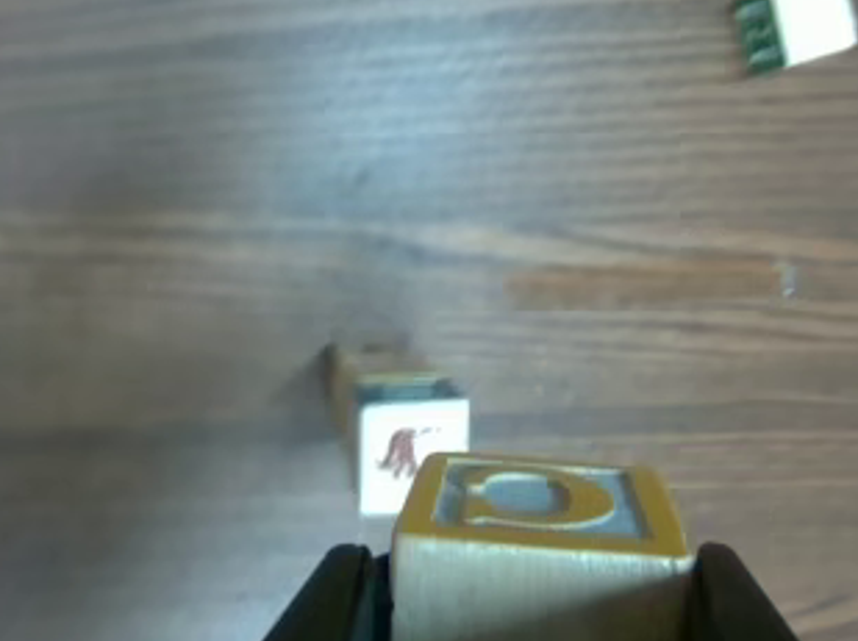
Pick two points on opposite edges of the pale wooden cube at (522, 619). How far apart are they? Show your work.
True size ≈ 2.7 cm
Edge pixels: (392, 613), (678, 627)
Size in the image = √((678 - 392)² + (627 - 613)²) = 286 px
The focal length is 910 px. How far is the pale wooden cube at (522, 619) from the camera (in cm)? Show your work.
Distance from the camera = focal length · true size / size in the image = 910 · 2.7 / 286 = 8.6 cm
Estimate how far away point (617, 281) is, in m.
0.36
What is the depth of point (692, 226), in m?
0.36
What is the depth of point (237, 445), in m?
0.32
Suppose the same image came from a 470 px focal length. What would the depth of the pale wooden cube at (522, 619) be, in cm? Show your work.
Distance from the camera = focal length · true size / size in the image = 470 · 2.7 / 286 = 4.4 cm
